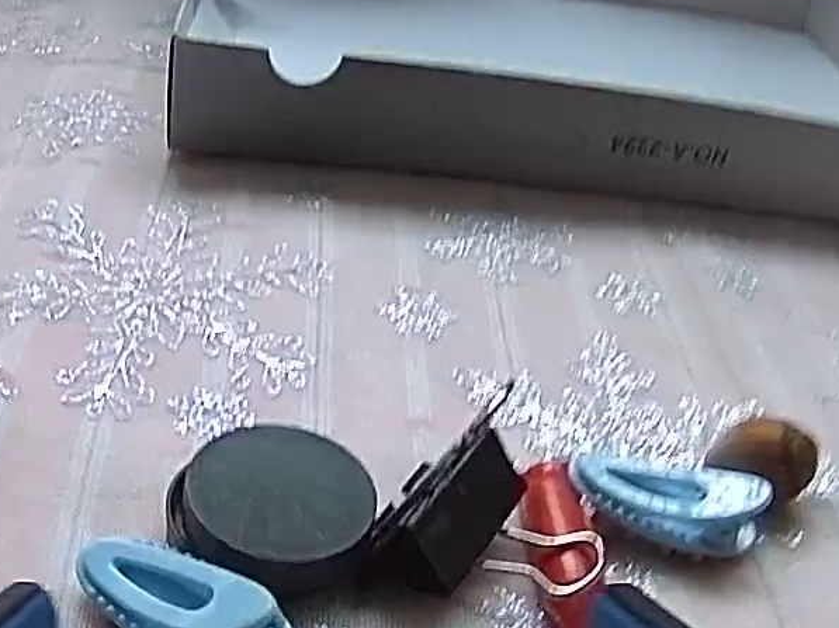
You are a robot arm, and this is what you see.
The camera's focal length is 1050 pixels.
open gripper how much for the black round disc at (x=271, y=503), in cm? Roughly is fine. 3
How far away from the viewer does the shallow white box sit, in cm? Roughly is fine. 42
